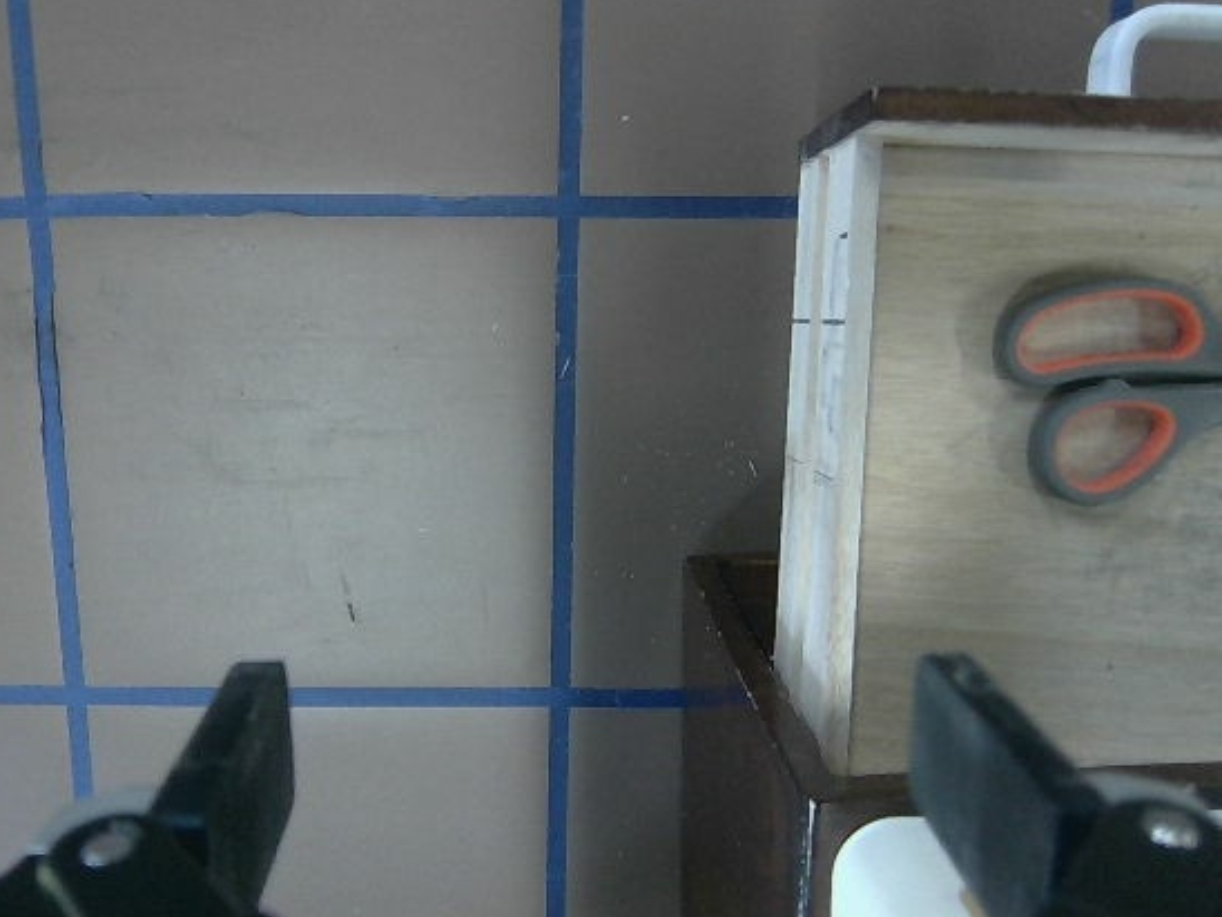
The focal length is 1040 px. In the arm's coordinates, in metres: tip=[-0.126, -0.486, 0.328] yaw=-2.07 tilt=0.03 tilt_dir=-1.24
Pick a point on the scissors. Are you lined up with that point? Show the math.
Scissors: at (1124, 351)
Spot straight below the gripper: (553, 367)
Gap right in the picture ≈ 0.199 m
Gap up in the picture ≈ 0.019 m
Picture right, in the arm's axes = (cos(yaw), sin(yaw)) = (cos(-2.07), sin(-2.07)) = (-0.479, -0.878)
Picture up, in the arm's axes = (-sin(yaw), cos(yaw)) = (0.878, -0.479)
Move = gap right × picture right + gap up × picture up = 0.199 × (-0.479, -0.878) + 0.019 × (0.878, -0.479) = (-0.079, -0.184) m
Goal = tip + move = (-0.126, -0.486) + (-0.079, -0.184) = (-0.205, -0.670) m
Length of the move = √((-0.079)² + (-0.184)²) = 0.200 m
Lined up (within 0.02 m)? 0.200 ≥ 0.02, so no
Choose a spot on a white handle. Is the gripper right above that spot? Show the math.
White handle: at (1165, 21)
Spot straight below the gripper: (553, 367)
Gap right in the picture ≈ 0.185 m
Gap up in the picture ≈ 0.125 m
Picture right, in the arm's axes = (cos(yaw), sin(yaw)) = (cos(-2.07), sin(-2.07)) = (-0.479, -0.878)
Picture up, in the arm's axes = (-sin(yaw), cos(yaw)) = (0.878, -0.479)
Move = gap right × picture right + gap up × picture up = 0.185 × (-0.479, -0.878) + 0.125 × (0.878, -0.479) = (0.021, -0.222) m
Goal = tip + move = (-0.126, -0.486) + (0.021, -0.222) = (-0.105, -0.708) m
Length of the move = √(0.021² + (-0.222)²) = 0.223 m
Lined up (within 0.02 m)? 0.223 ≥ 0.02, so no
